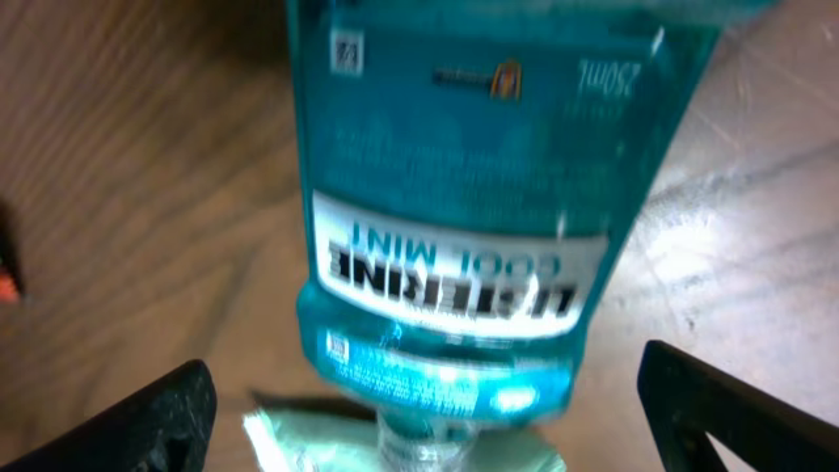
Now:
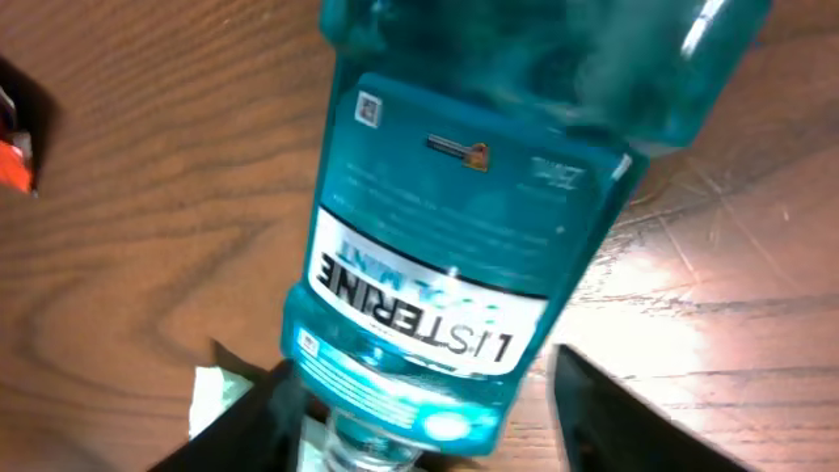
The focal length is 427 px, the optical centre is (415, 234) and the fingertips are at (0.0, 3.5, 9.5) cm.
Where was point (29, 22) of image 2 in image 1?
out of view
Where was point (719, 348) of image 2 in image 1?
[785, 216]
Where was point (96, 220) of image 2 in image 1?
[94, 304]
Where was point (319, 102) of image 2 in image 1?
[257, 100]
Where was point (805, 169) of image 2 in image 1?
out of view
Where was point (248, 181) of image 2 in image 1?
[218, 213]
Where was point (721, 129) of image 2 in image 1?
out of view
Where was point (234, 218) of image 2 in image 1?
[220, 254]
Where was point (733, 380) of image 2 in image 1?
[809, 247]
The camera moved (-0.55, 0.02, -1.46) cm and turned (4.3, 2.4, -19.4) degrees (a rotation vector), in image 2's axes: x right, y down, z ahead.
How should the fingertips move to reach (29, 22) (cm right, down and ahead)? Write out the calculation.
In image 1: out of view, so can't triangulate
Depth ≈ 14.8 cm
Right of the camera = (x - centre x) * depth / focal length = (29 - 415) * 14.8 / 427 = -13.4 cm
Down from the camera = (y - centre y) * depth / focal length = (22 - 234) * 14.8 / 427 = -7.3 cm
Offset = (right, down, depth) - fingertips = (-13.4, -7.3, 14.8) - (0.0, 3.5, 9.5) = (-13.4, -10.8, 5.3) cm
Between the fingers? no
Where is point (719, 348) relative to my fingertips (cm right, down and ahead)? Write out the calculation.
In image 1: (785, 216)
Lens distortion: small
Without the rotation = (785, 216) rotated by (-4.3, -2.4, 19.4) degrees = (739, 366)
Parallax in x = 739 - 719 = 20 px
Pixels from centre = 739 - 415 = 324 px
Depth = (focal length * move right - pixels from centre * move ahead) / parallax = (427 * (-0.55) - 324 * (-1.46)) / 20 = (-234.85 - (-473.04)) / 20 = 238.19 / 20 = 11.9 cm
Right of the camera = (x - centre x) * depth / focal length = (719 - 415) * 11.9 / 427 = 8.5 cm
Down from the camera = (y - centre y) * depth / focal length = (348 - 234) * 11.9 / 427 = 3.2 cm
Offset = (right, down, depth) - fingertips = (8.5, 3.2, 11.9) - (0.0, 3.5, 9.5) = (8.5, -0.3, 2.4) cm
Between the fingers? no
